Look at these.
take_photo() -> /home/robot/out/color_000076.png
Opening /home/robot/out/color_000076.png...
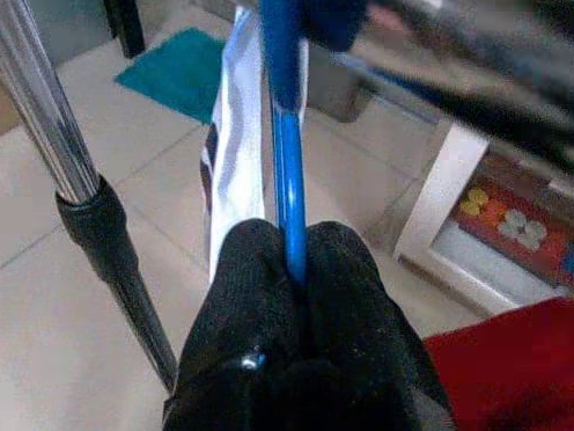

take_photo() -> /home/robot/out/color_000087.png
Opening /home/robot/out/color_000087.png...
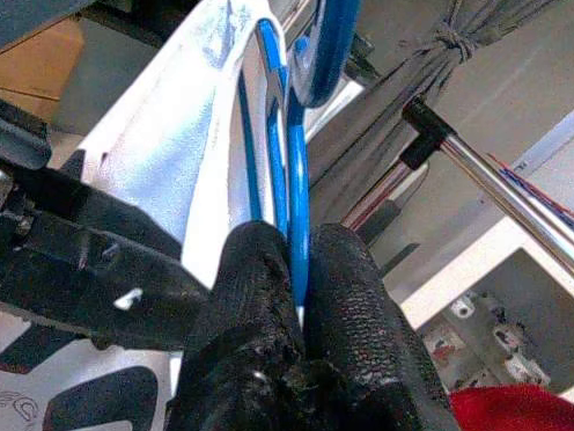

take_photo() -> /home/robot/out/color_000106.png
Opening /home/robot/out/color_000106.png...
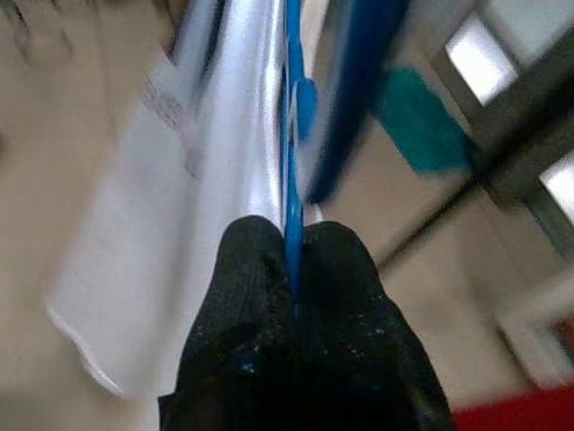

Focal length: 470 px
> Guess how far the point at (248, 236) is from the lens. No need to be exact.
84 mm.
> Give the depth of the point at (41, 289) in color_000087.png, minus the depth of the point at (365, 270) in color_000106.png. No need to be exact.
43 mm.
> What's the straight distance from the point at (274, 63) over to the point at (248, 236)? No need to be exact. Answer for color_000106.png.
72 mm.
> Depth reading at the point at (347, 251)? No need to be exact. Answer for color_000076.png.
80 mm.
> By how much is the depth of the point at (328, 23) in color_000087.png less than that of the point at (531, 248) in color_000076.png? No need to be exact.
852 mm.
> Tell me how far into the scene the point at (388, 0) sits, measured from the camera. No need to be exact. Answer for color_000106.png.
69 mm.
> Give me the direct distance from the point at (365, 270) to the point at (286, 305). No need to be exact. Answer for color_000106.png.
18 mm.
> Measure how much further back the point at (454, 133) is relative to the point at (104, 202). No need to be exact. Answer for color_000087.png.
413 mm.
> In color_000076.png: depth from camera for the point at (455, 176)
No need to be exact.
794 mm.
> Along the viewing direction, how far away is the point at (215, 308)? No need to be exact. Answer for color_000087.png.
66 mm.
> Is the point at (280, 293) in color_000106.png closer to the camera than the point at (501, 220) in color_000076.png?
Yes.
